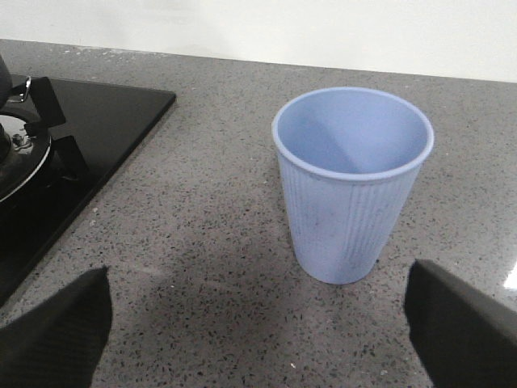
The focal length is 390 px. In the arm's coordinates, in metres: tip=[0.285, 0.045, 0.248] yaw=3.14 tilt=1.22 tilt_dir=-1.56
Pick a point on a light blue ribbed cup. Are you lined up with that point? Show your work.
Light blue ribbed cup: at (354, 145)
Where the gripper would land, going straight down: below the picture
Gap right in the picture ≈ 0.058 m
Gap up in the picture ≈ 0.136 m
Picture right, in the arm's axes = (cos(yaw), sin(yaw)) = (cos(3.14), sin(3.14)) = (-1.000, 0.002)
Picture up, in the arm's axes = (-sin(yaw), cos(yaw)) = (-0.002, -1.000)
Move = gap right × picture right + gap up × picture up = 0.058 × (-1.000, 0.002) + 0.136 × (-0.002, -1.000) = (-0.058, -0.136) m
Target = tip + move = (0.285, 0.045) + (-0.058, -0.136) = (0.227, -0.091) m
Length of the move = √((-0.058)² + (-0.136)²) = 0.148 m
Lined up (within 0.02 m)? 0.148 ≥ 0.02, so no
